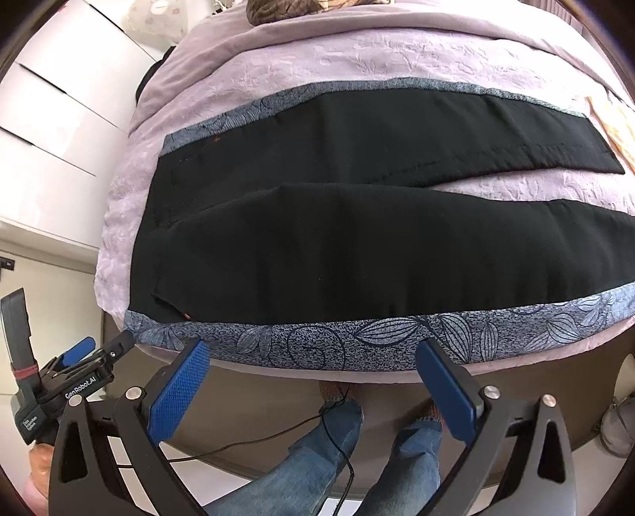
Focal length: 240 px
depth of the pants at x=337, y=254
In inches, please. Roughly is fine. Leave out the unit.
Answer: 8
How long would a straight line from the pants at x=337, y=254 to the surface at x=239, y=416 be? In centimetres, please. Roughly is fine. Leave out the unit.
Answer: 96
